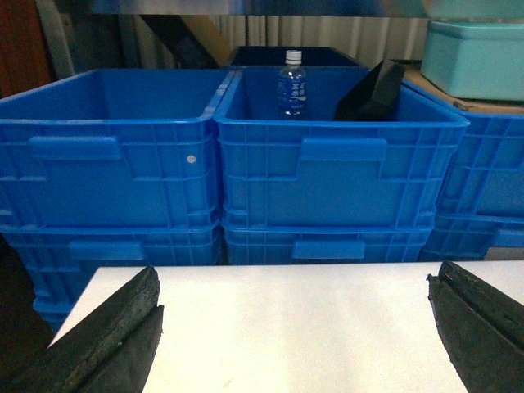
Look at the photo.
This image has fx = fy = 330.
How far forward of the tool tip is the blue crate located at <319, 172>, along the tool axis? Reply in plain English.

In the pointing direction, the distance still to close between the jaws and the blue crate located at <319, 172> is 314 mm.

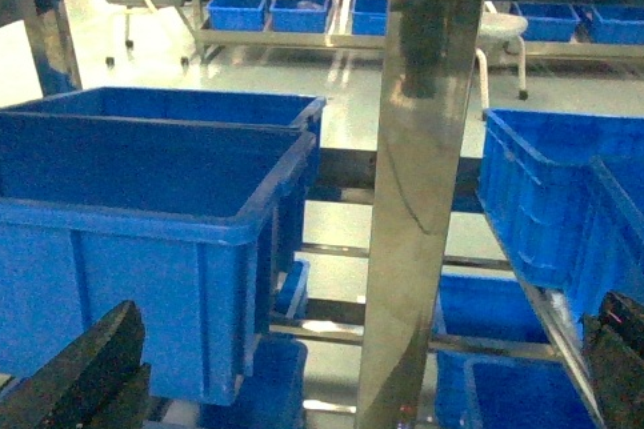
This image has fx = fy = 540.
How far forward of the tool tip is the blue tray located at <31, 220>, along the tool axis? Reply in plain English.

In the pointing direction, the distance still to close between the jaws and the blue tray located at <31, 220> is 262 mm.

